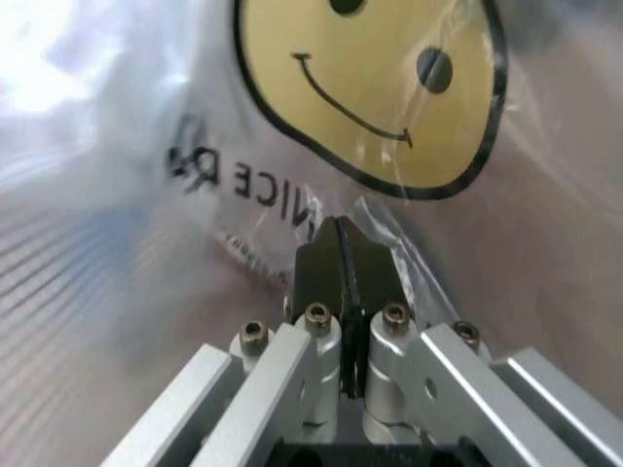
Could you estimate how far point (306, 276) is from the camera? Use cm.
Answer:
11.0
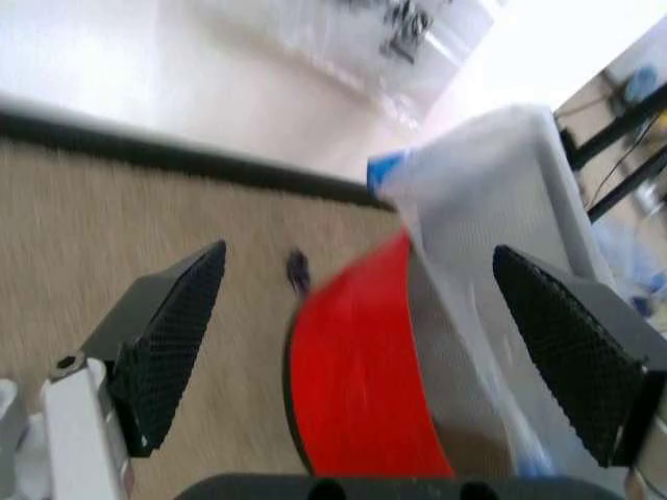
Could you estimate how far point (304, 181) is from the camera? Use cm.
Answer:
59.0
